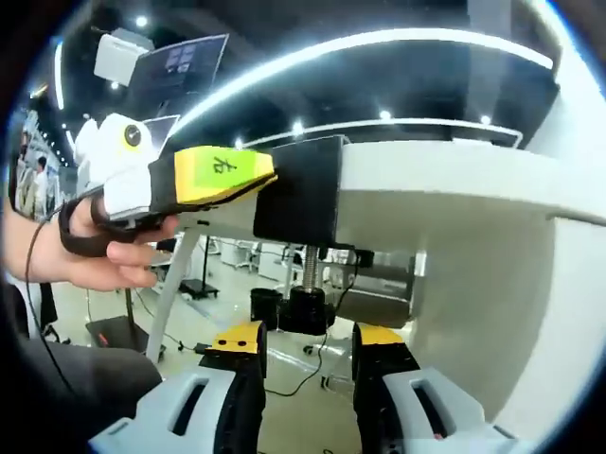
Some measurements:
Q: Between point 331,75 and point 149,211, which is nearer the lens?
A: Point 149,211 is the nearer one.
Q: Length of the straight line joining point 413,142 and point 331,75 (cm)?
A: About 297.0 cm.
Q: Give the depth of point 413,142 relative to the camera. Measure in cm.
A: 7.0 cm, roughly.
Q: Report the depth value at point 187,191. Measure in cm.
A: About 7.7 cm.
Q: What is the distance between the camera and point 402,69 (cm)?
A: 176.9 cm from the camera.
